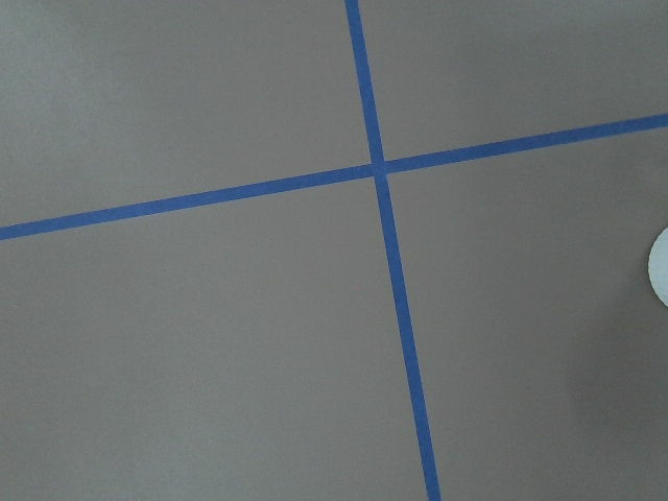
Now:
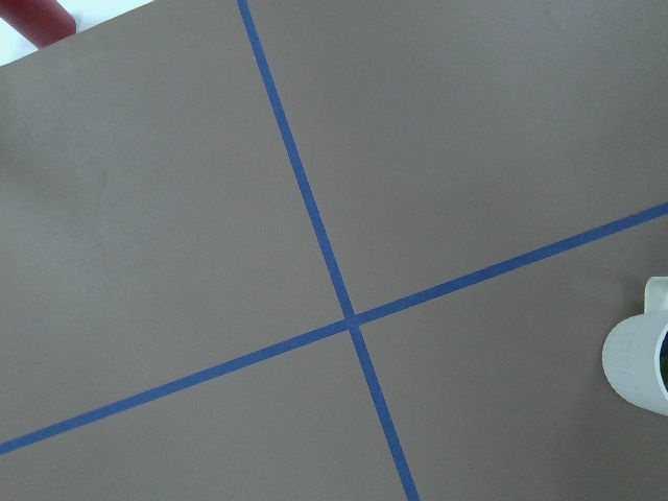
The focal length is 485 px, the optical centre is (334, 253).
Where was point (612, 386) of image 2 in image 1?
[652, 287]
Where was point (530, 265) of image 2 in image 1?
[597, 140]
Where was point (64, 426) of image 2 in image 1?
[19, 230]
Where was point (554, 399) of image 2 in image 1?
[587, 290]
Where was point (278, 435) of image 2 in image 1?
[273, 280]
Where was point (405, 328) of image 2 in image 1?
[440, 185]
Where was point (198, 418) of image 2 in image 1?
[183, 246]
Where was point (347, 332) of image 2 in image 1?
[371, 179]
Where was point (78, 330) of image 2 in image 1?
[47, 121]
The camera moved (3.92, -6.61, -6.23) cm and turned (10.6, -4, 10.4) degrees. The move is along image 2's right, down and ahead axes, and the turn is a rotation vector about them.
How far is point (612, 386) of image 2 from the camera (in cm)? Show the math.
In image 1: (652, 287)
Lens distortion: small
Corrected for the turn = (652, 287) rotated by (-10.6, 4, -10.4) degrees = (719, 317)
Disparity in x = 719 - 612 = 107 px
Pixels from centre = 719 - 334 = 385 px
Depth = (focal length × move right - pixels from centre × move ahead) / disparity = (485 × 3.92 - 385 × (-6.23)) / 107 = (1901.2 - (-2398.55)) / 107 = 4299.75 / 107 = 40.2 cm
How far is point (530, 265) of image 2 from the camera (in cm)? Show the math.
In image 1: (597, 140)
Lens distortion: small
Corrected for the turn = (597, 140) rotated by (-10.6, 4, -10.4) degrees = (615, 180)
Disparity in x = 615 - 530 = 85 px
Pixels from centre = 615 - 334 = 281 px
Depth = (focal length × move right - pixels from centre × move ahead) / disparity = (485 × 3.92 - 281 × (-6.23)) / 85 = (1901.2 - (-1750.63)) / 85 = 3651.83 / 85 = 43.0 cm
